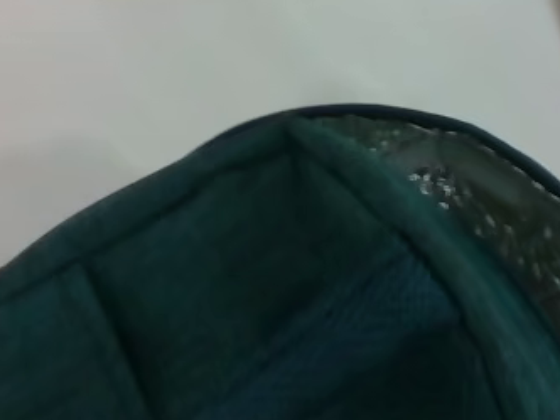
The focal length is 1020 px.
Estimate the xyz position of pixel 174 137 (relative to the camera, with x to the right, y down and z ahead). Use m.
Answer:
(-0.050, -0.034, 0.485)

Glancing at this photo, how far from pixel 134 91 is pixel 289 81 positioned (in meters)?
0.109

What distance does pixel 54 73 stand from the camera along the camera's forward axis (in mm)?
465

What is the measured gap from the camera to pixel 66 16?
49.2 centimetres

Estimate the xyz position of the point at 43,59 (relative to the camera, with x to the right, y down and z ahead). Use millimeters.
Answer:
(-106, -68, 466)

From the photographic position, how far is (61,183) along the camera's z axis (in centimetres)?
42.8

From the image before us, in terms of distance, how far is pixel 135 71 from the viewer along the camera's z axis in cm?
49.7

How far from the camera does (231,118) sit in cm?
51.9

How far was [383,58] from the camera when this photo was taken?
0.640 m

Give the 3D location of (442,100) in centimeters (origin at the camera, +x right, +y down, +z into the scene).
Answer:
(10.4, -7.0, 65.0)

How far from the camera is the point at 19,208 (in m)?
0.408

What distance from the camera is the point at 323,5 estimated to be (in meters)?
0.634

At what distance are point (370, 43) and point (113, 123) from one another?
22.8cm

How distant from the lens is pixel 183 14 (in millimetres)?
547
